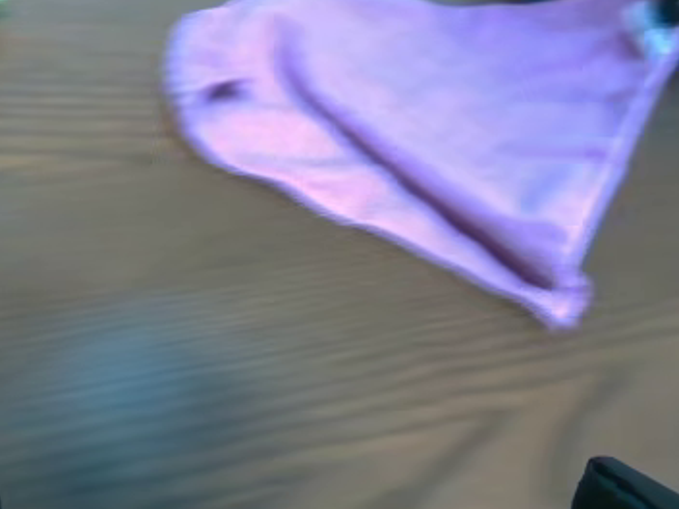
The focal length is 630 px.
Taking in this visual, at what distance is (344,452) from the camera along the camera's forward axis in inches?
9.79

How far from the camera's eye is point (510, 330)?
32.4 centimetres

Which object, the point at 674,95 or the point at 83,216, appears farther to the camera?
the point at 674,95

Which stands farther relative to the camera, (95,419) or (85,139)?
(85,139)

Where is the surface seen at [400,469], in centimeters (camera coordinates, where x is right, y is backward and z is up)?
(2.4, -25.2, -8.6)

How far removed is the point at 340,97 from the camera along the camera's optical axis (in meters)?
0.392

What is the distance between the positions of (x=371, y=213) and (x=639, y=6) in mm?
201

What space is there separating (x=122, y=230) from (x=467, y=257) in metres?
0.180

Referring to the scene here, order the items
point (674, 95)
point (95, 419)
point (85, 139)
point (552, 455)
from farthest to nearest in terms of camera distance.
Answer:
point (674, 95) > point (85, 139) > point (552, 455) > point (95, 419)

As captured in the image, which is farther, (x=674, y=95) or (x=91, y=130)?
(x=674, y=95)

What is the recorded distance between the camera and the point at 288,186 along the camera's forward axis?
339mm

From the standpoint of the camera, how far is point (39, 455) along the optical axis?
20.8 cm

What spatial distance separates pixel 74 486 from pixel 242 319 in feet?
0.324

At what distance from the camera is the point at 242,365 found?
0.259 metres

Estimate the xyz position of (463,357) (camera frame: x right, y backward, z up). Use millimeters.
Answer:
(58, -302, -49)

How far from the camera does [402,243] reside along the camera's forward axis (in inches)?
13.41

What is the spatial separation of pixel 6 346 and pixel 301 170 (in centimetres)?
17.9

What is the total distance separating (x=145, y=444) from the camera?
0.223 m

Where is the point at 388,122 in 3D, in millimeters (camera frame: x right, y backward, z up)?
(29, -388, 80)

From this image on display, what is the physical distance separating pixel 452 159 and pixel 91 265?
8.41 inches

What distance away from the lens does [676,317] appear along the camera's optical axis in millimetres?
375

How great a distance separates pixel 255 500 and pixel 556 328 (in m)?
0.188

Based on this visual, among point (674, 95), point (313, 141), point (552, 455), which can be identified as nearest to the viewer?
point (552, 455)
